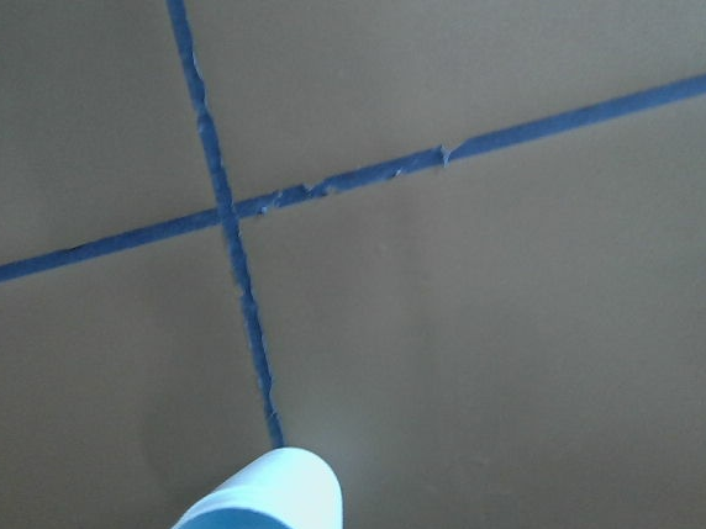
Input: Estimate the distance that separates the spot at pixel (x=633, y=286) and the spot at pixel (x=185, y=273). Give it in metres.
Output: 0.251 m
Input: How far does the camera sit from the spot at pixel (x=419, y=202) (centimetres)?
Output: 31.7 cm
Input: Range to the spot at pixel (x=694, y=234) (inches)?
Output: 11.9 in
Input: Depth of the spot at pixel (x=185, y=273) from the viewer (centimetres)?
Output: 33.5 cm
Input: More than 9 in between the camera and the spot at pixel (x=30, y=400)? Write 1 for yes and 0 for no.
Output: 1
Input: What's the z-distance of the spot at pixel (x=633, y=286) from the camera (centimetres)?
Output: 30.8 cm
